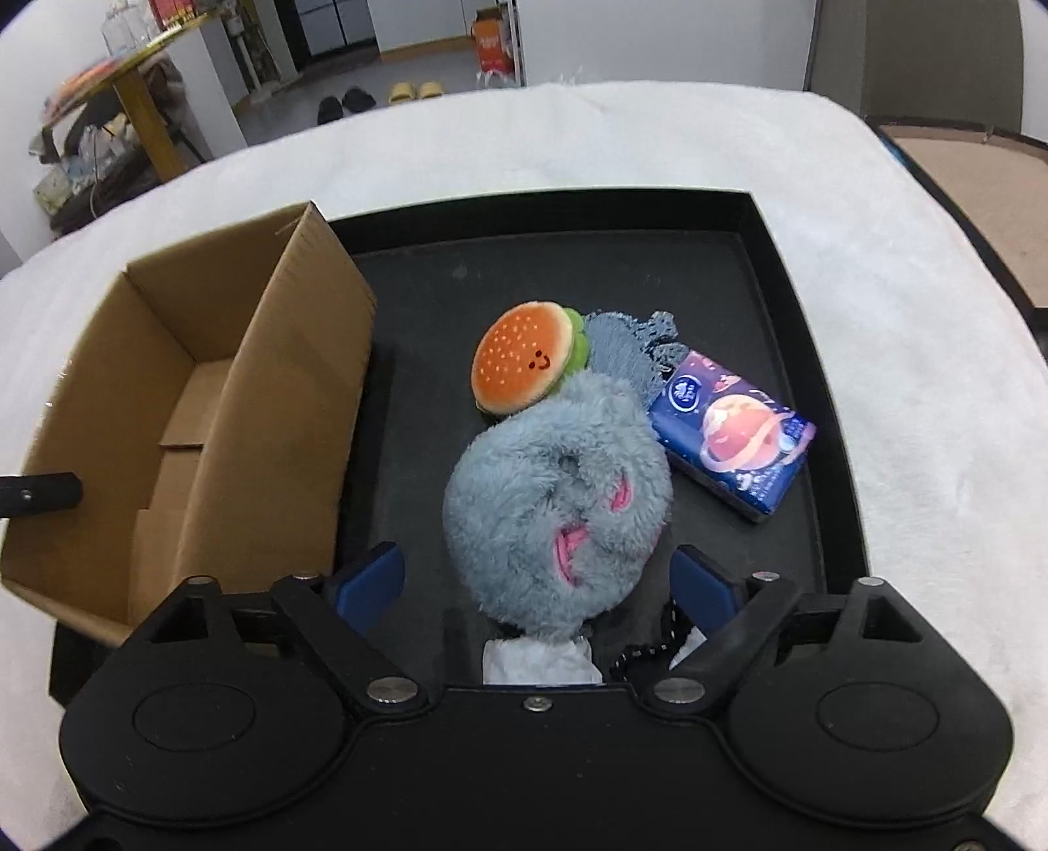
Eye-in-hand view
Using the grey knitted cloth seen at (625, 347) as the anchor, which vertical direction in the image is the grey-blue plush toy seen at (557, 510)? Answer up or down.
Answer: down
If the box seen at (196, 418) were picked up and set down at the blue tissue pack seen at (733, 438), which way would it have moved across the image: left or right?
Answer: right
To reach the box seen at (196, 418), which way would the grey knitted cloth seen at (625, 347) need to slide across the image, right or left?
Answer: left
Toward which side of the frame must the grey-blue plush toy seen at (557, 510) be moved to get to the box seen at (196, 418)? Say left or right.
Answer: left
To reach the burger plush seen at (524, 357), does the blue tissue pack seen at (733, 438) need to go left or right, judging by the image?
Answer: left
